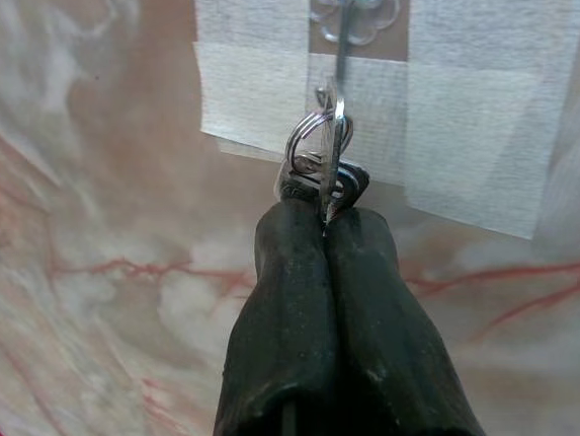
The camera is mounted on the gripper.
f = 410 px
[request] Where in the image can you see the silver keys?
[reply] (319, 161)
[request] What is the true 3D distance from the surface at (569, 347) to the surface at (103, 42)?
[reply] About 177 millimeters.
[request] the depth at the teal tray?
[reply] No teal tray in view, so I can't say.
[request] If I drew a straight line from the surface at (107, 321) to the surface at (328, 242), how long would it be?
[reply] About 196 millimeters.
